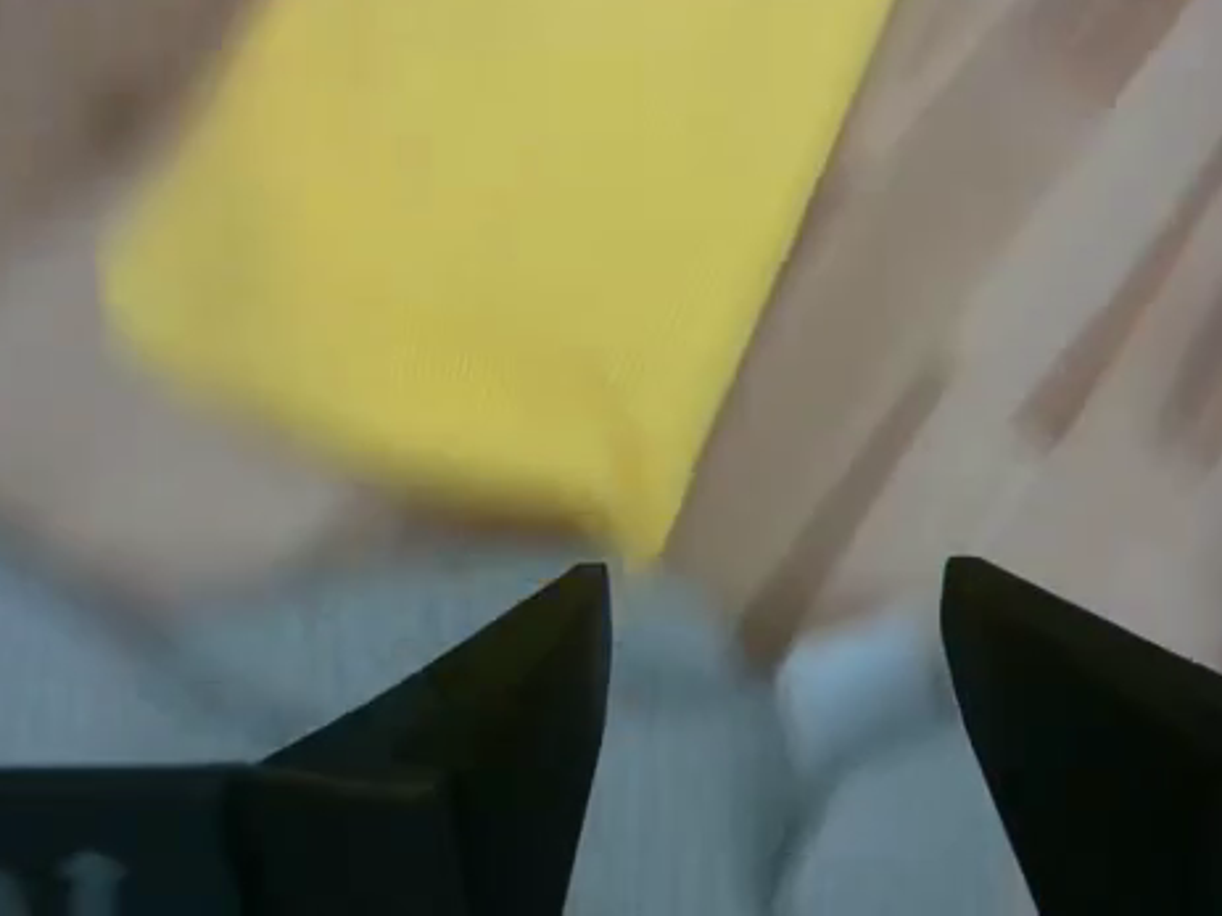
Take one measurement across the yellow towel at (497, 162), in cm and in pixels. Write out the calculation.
Actual size ≈ 14.0 cm
Opposite edges: (236, 53), (772, 278)
Apparent size = √((772 − 236)² + (278 − 53)²) = 581 px
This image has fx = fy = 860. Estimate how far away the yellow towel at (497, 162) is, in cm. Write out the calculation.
Depth = focal length × actual size ÷ apparent size = 860 × 14.0 ÷ 581 = 20.7 cm
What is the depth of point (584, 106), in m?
0.218
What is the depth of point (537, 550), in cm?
19.7
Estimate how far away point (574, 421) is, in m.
0.206
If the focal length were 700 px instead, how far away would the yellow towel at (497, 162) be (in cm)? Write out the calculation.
Depth = focal length × actual size ÷ apparent size = 700 × 14.0 ÷ 581 = 16.9 cm
